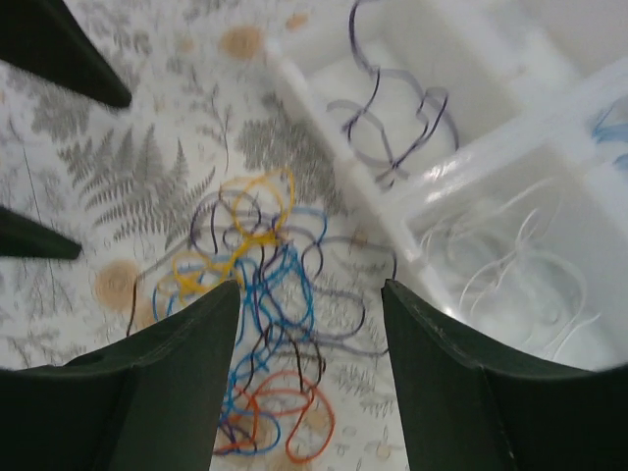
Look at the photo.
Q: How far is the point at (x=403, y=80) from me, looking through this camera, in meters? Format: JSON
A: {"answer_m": 0.32}
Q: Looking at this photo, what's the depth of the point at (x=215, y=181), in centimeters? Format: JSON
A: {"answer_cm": 32}
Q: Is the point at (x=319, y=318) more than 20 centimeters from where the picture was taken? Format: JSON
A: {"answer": true}
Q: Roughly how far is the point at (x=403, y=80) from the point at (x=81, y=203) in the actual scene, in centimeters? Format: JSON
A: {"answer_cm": 29}
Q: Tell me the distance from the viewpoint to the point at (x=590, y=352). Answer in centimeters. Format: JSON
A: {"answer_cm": 26}
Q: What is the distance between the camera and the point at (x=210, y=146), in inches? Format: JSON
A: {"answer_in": 13}
